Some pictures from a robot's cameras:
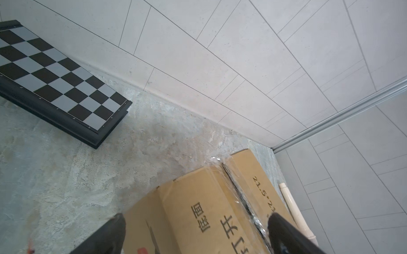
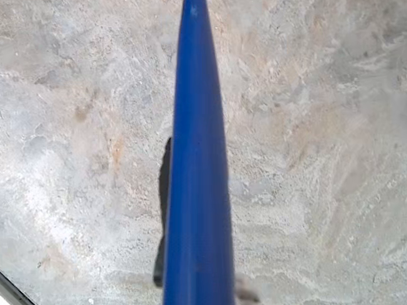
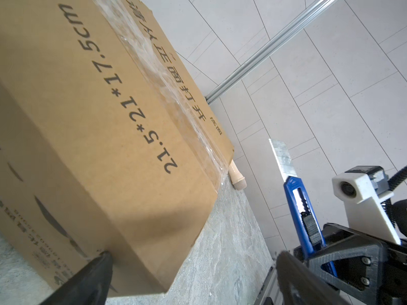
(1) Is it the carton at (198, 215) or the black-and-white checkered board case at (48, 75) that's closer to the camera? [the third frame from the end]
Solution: the carton
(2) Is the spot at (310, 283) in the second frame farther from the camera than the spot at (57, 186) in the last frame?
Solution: yes
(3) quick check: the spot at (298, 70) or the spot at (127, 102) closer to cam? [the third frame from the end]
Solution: the spot at (127, 102)
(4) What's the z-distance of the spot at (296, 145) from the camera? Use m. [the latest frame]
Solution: about 0.682 metres
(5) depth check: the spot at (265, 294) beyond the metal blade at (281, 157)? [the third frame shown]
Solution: yes
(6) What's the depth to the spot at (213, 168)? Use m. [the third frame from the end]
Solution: about 0.198 metres
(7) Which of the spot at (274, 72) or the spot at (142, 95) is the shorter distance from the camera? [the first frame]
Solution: the spot at (142, 95)
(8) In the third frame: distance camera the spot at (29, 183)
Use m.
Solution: about 0.090 metres
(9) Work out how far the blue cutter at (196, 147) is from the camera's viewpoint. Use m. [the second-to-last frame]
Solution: about 0.092 metres
